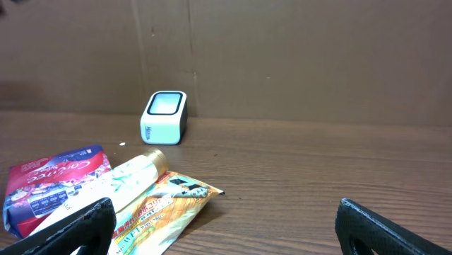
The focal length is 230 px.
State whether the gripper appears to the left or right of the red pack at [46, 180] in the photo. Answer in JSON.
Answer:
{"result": "right"}
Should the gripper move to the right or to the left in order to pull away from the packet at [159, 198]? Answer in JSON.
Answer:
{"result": "right"}
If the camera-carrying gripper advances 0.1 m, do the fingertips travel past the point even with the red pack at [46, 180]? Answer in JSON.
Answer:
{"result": false}
